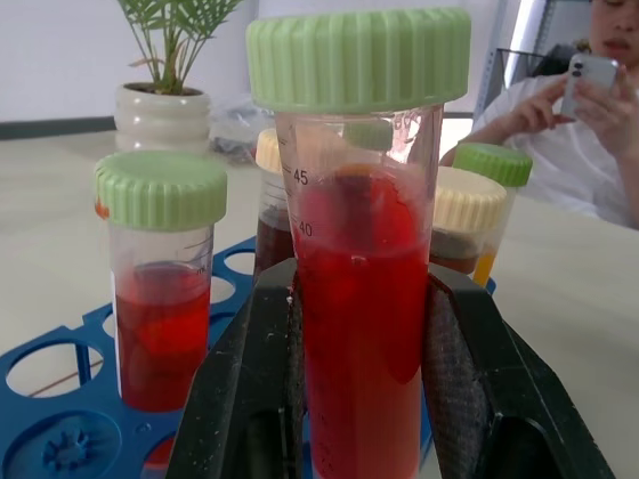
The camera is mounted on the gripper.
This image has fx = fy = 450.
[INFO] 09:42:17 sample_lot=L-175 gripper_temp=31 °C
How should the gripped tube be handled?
Keep it upright and grip gently.
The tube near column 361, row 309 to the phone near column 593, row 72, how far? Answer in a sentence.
Measured point to point, the tube near column 361, row 309 and the phone near column 593, row 72 are 0.805 m apart.
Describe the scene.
A black gripper holds a clear tube of red liquid with a light green cap, in front of a blue rack with more capped tubes. The rack sits on a pale table with a potted plant behind it. In the background, a person in a white top is holding a phone.
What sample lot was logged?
L-175
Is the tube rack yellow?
No, the rack is blue.
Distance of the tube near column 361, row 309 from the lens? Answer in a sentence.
In this image, the depth of the tube near column 361, row 309 is roughly 0.080 m.
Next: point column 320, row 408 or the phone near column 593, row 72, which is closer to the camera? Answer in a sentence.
Weighing point column 320, row 408 against the phone near column 593, row 72 for camera distance, the nearer is point column 320, row 408.
